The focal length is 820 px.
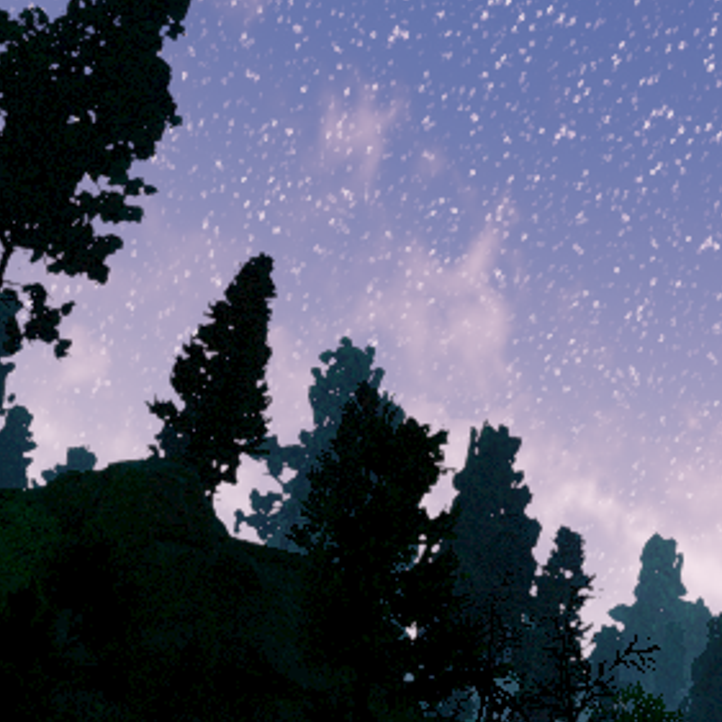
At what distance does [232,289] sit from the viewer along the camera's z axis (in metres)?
48.3

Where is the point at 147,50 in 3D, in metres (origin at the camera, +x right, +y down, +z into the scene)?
(-13.61, -20.17, 60.86)

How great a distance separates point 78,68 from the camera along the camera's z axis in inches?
2460

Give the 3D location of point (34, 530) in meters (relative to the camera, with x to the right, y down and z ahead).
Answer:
(-12.36, 6.81, 33.64)

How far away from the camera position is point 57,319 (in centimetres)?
5695

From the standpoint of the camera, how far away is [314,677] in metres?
31.8

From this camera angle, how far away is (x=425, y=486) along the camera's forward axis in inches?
825

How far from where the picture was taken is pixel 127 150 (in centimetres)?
6415

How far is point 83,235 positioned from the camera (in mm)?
56859

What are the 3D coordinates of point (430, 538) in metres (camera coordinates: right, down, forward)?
(1.86, 4.77, 21.33)

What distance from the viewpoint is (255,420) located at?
54.1m

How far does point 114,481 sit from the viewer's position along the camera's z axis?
34.7 meters
